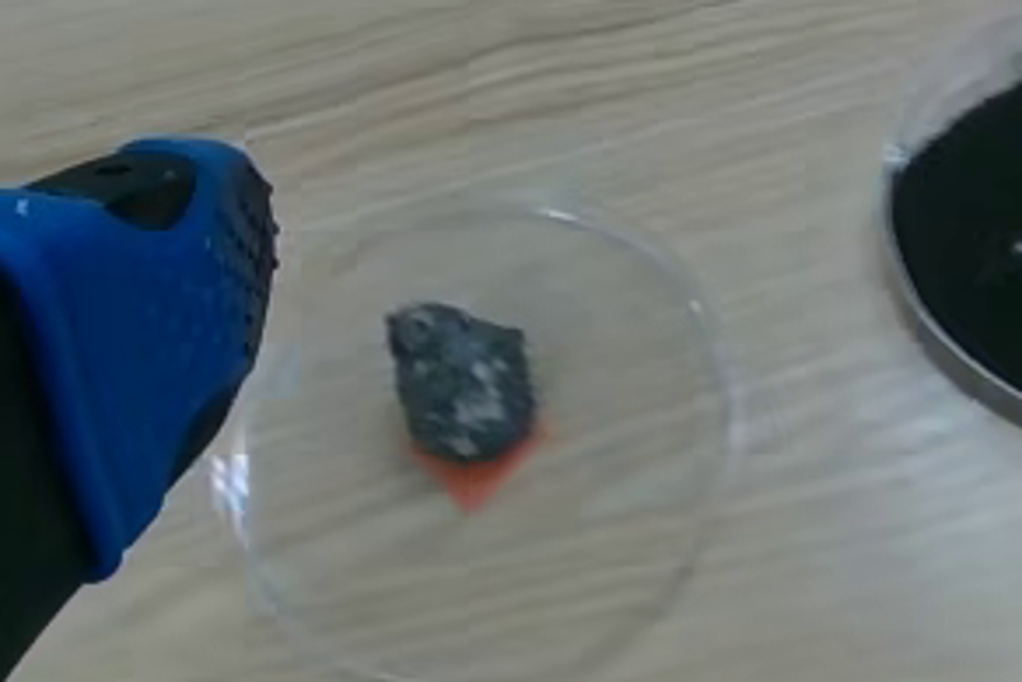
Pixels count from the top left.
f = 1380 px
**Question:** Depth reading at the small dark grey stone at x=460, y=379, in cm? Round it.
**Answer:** 24

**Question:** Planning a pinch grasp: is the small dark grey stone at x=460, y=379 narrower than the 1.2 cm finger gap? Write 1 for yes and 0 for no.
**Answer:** 0

